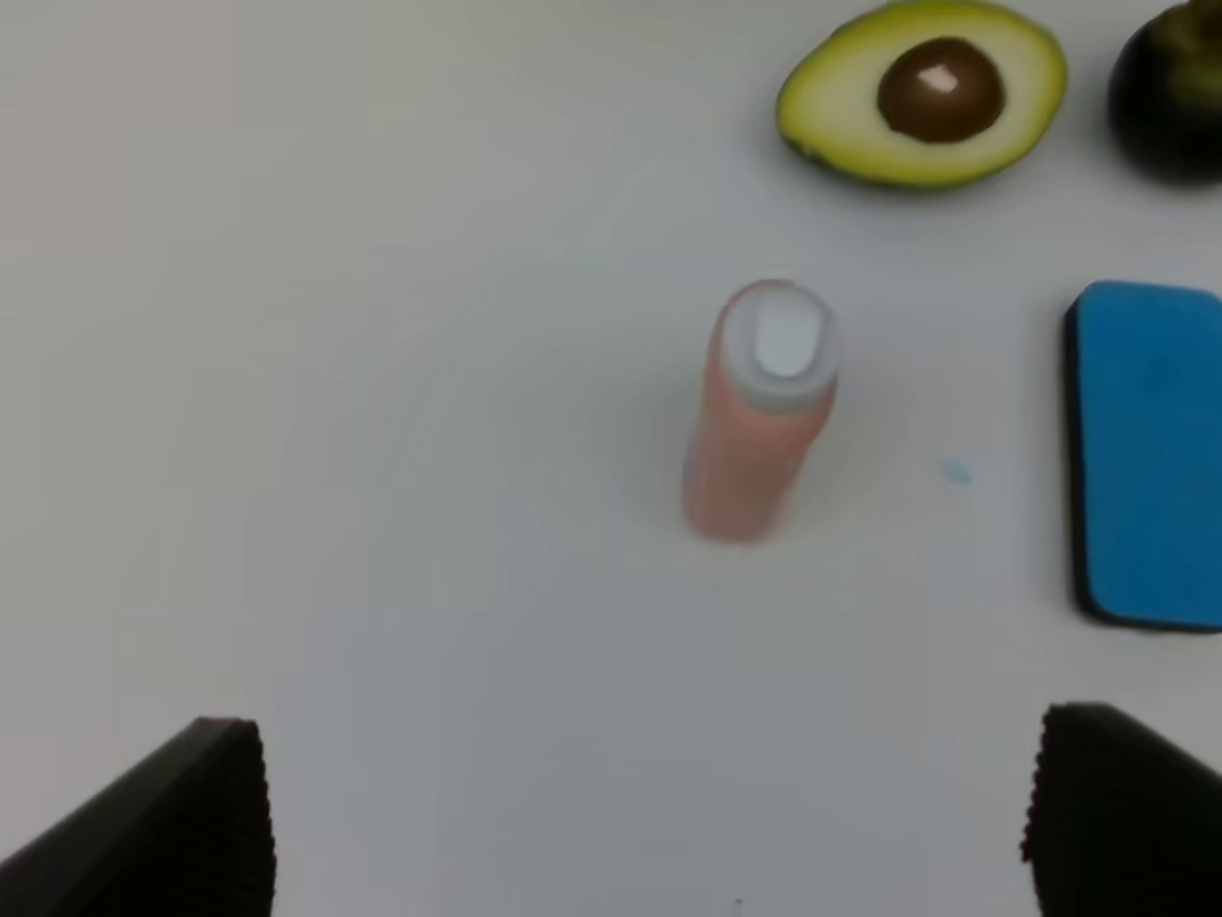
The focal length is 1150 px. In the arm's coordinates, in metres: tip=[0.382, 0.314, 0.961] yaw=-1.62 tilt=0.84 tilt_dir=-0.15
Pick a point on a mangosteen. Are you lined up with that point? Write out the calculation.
Mangosteen: at (1175, 86)
Going straight down, the gripper lands at: (549, 908)
Error right in the image ≈ 0.197 m
Error up in the image ≈ 0.247 m
Image right, in the arm's axes = (cos(yaw), sin(yaw)) = (cos(-1.62), sin(-1.62)) = (-0.049, -0.999)
Image up, in the arm's axes = (-sin(yaw), cos(yaw)) = (0.999, -0.049)
Move = error right · image right + error up · image up = 0.197 · (-0.049, -0.999) + 0.247 · (0.999, -0.049) = (0.237, -0.209) m
Target = tip + move = (0.382, 0.314) + (0.237, -0.209) = (0.619, 0.105) m
Distance to move = √(0.237² + (-0.209)²) = 0.316 m
Lined up (within 0.02 m)? 0.316 ≥ 0.02, so no
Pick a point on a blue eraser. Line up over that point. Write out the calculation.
Blue eraser: at (1150, 449)
Going straight down, the gripper lands at: (549, 908)
Error right in the image ≈ 0.188 m
Error up in the image ≈ 0.135 m
Image right, in the arm's axes = (cos(yaw), sin(yaw)) = (cos(-1.62), sin(-1.62)) = (-0.049, -0.999)
Image up, in the arm's axes = (-sin(yaw), cos(yaw)) = (0.999, -0.049)
Move = error right · image right + error up · image up = 0.188 · (-0.049, -0.999) + 0.135 · (0.999, -0.049) = (0.126, -0.194) m
Target = tip + move = (0.382, 0.314) + (0.126, -0.194) = (0.508, 0.120) m
Distance to move = √(0.126² + (-0.194)²) = 0.231 m
Already lined up (within 0.02 m)? 0.231 ≥ 0.02, so no
